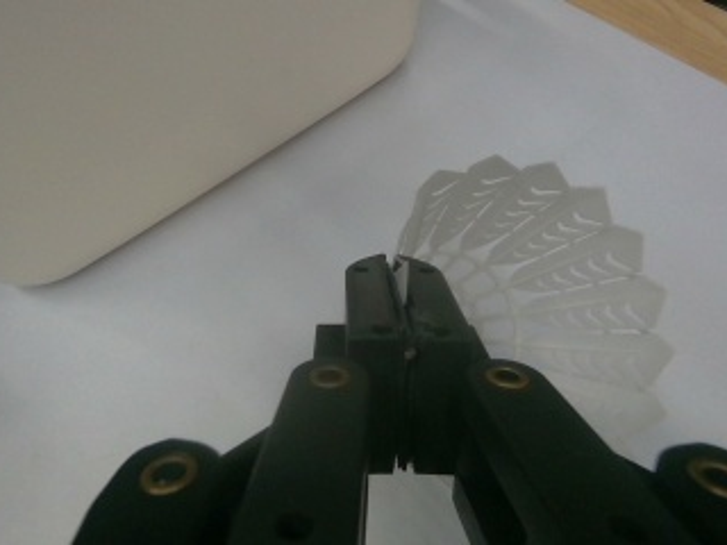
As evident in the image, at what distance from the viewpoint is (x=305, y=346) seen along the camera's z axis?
19.9cm

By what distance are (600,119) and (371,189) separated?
12.9cm

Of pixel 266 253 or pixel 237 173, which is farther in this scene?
pixel 237 173

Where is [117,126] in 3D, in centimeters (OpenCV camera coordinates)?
(-8.5, -5.0, 16.5)

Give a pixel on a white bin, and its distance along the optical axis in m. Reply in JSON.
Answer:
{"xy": [87, 112], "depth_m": 0.154}

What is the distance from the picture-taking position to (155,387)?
19.0cm

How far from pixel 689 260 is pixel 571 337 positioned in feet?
0.34

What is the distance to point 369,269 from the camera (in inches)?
4.62

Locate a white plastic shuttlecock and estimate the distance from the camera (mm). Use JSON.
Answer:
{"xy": [553, 282], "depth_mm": 161}

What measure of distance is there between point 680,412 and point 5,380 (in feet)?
0.86

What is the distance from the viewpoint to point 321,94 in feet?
0.77

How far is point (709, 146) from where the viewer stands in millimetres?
256

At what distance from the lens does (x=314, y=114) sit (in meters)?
0.24

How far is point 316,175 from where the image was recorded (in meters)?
0.24

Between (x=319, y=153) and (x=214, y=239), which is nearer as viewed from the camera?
(x=214, y=239)

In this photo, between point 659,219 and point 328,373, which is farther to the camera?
point 659,219

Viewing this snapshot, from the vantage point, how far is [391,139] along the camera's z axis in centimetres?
25.4

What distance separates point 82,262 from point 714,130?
312 millimetres

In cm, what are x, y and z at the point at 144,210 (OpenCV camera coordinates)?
(-9.3, -2.6, 20.4)
